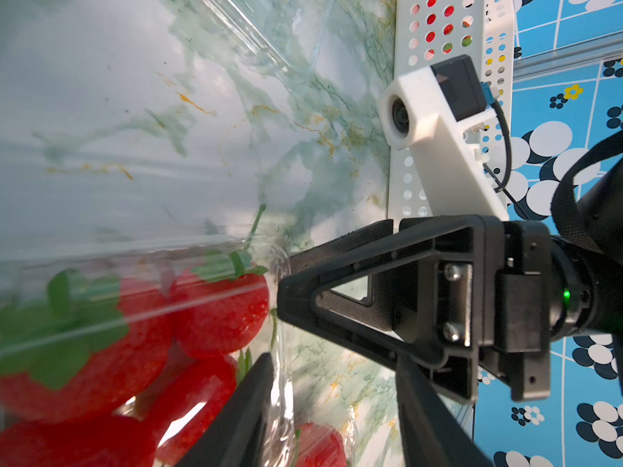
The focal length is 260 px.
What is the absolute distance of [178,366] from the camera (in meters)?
0.115

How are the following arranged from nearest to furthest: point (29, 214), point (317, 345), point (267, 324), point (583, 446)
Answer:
point (29, 214) → point (267, 324) → point (317, 345) → point (583, 446)

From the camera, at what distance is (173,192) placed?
0.119 m

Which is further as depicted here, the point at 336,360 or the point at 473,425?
the point at 473,425

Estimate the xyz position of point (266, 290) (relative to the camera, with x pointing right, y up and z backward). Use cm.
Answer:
(-2.0, -2.5, -12.5)

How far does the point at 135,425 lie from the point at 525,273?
149mm

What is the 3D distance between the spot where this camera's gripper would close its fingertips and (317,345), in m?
0.107

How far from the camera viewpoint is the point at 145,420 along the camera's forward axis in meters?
0.103

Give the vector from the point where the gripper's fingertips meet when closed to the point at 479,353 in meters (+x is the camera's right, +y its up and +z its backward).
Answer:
(0.063, -0.001, -0.009)

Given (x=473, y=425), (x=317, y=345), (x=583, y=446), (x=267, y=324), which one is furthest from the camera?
(x=473, y=425)

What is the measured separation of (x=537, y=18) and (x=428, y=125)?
0.613 m

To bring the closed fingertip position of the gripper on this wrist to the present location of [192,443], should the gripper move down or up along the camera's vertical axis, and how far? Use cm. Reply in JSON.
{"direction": "down", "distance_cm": 2.7}

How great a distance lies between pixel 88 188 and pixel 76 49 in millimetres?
44

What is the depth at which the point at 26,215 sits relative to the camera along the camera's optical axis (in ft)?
0.292

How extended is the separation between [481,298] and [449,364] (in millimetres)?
27

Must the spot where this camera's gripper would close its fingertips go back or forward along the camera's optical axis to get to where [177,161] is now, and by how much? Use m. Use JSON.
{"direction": "forward", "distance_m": 0.021}

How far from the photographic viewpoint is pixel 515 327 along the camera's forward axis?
9.4 cm

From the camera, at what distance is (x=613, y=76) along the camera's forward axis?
1.600ft

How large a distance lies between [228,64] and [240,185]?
0.057 m

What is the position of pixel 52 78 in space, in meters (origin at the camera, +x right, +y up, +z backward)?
(-0.084, 0.048, -0.089)

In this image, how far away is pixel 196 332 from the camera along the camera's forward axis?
0.107 metres

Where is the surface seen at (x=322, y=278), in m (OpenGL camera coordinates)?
(0.005, -0.017, -0.110)

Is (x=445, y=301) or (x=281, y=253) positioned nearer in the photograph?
(x=445, y=301)

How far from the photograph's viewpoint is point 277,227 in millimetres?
163

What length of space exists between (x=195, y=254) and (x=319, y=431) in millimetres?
127

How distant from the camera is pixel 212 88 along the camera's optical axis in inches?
4.96

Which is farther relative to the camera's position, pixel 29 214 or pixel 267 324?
pixel 267 324
